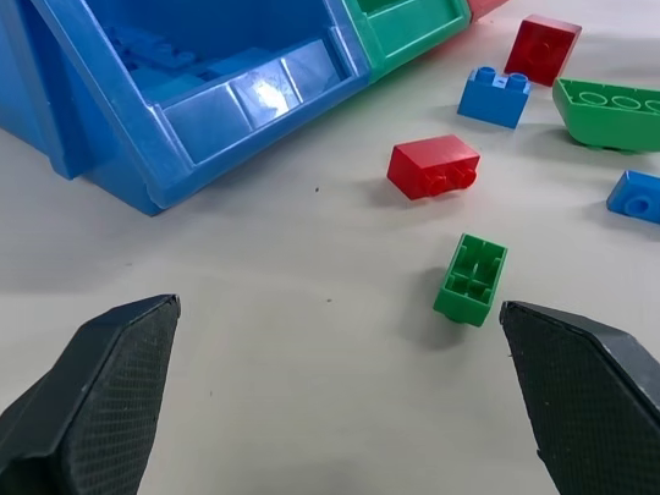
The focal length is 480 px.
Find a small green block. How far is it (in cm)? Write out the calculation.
Pixel: (472, 276)
Edge pixels: (446, 272), (496, 290)
Apparent span = √((496 − 446)² + (290 − 272)²) = 53 px
Real span ≈ 1.7 cm
Distance = focal length × real span / apparent span = 480 × 1.7 / 53 = 15.4 cm
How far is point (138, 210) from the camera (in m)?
0.195
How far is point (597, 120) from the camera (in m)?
0.235
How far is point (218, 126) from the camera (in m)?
0.169
